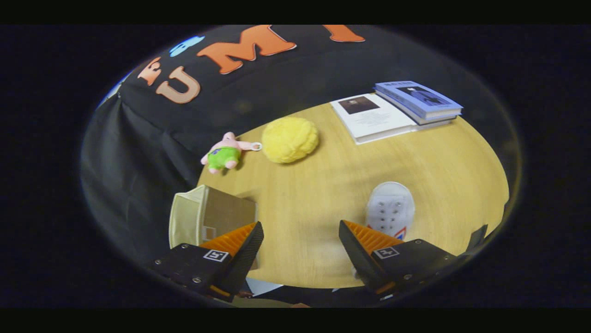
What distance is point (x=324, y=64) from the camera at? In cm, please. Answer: 33.4 centimetres.
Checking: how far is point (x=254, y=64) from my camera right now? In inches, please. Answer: 13.8 inches.
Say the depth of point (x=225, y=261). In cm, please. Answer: 7.4 centimetres.
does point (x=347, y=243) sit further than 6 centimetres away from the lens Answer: Yes.
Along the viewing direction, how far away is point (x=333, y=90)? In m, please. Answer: 0.421 metres.
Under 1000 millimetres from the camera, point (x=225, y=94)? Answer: Yes.
